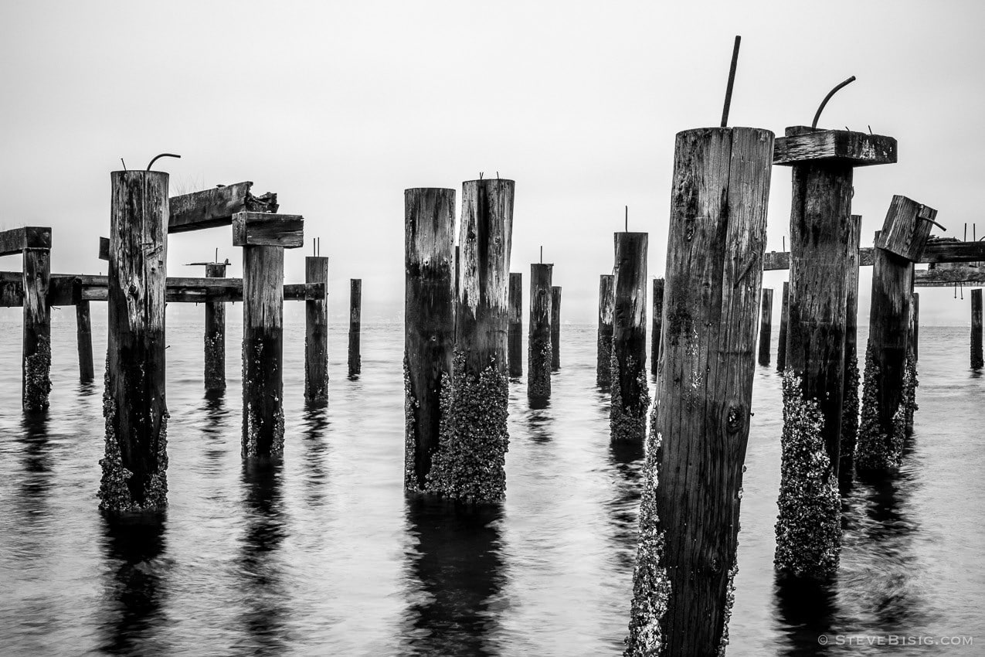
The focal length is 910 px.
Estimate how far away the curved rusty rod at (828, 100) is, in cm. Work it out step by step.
Endpoints: (854, 75), (811, 129)
Real size ≈ 43.6 cm
Size in pixels = √((854 − 811)² + (129 − 75)²) = 69 px
Distance = focal length × real size / size in pixels = 910 × 43.6 / 69 = 575.0 cm
